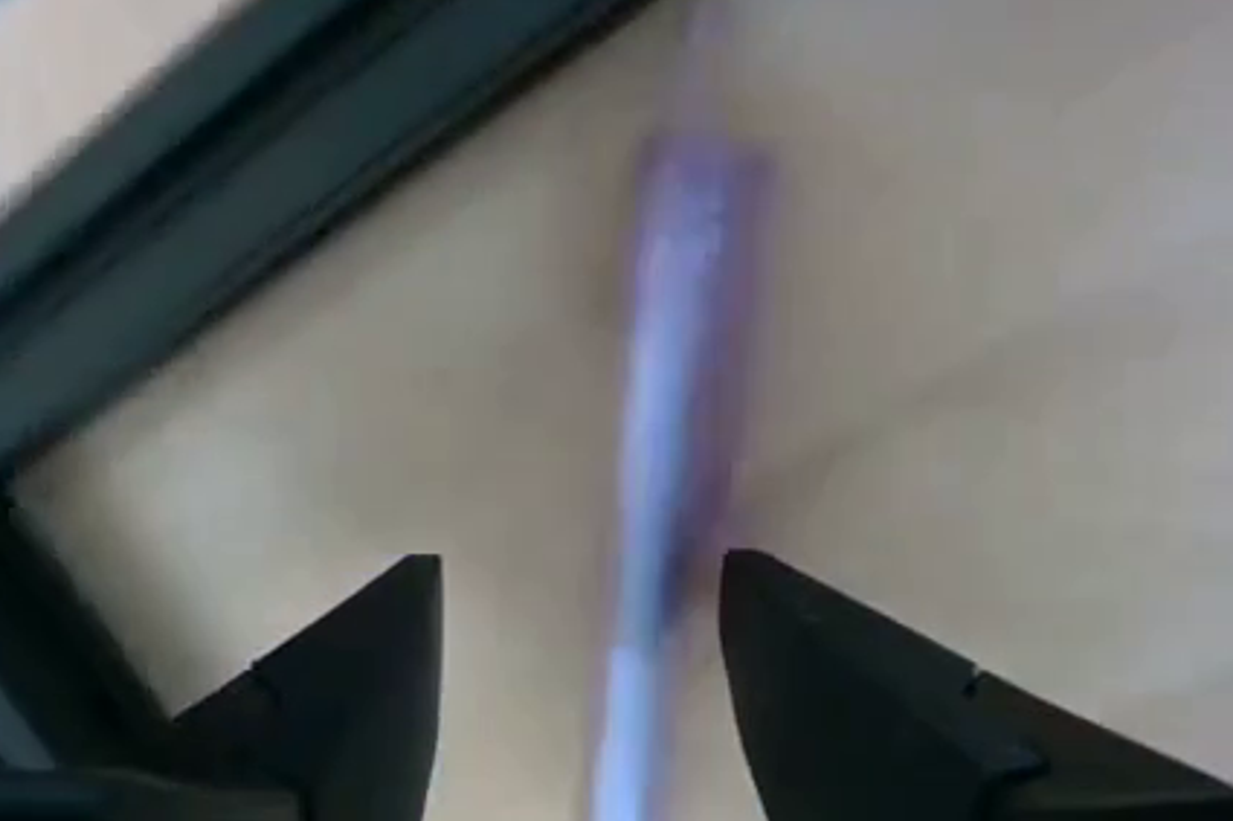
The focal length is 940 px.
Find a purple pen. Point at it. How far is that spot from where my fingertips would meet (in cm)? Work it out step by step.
Where the fingertips would meet: pixel (589, 600), depth ≈ 11.0 cm
Purple pen: pixel (706, 169), depth ≈ 10.0 cm
Forward = object depth - fingertip depth = 10.0 - 11.0 = -1.0 cm
Right of the fingertips ≈ 1.2 cm
Down from the fingertips ≈ -4.7 cm
Total distance = sqrt(forward^2 + right^2 + down^2) = sqrt((-1.0)^2 + 1.2^2 + (-4.7)^2) = 5.0 cm
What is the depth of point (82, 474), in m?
0.123
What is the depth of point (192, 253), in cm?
9.6
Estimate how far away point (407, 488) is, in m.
0.115
